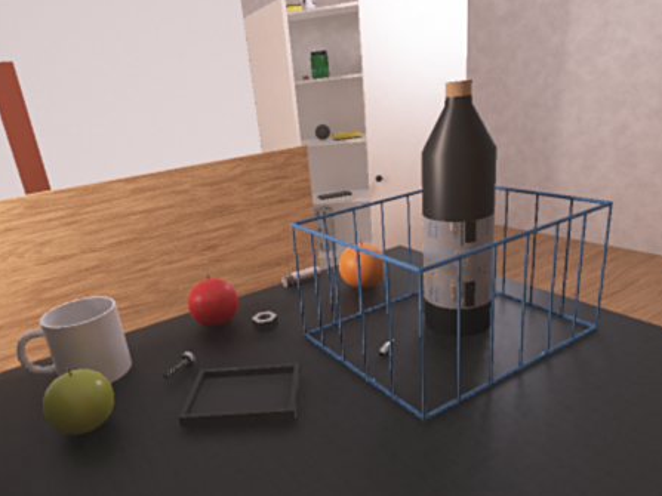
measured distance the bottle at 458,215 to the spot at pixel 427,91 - 1.454 metres.
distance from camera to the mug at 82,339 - 0.576 metres.
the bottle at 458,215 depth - 0.596 metres.
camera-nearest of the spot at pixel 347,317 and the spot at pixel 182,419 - The spot at pixel 182,419.
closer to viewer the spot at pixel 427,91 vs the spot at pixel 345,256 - The spot at pixel 345,256.
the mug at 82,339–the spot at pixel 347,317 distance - 0.353 metres.
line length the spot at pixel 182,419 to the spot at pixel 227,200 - 0.731 metres.
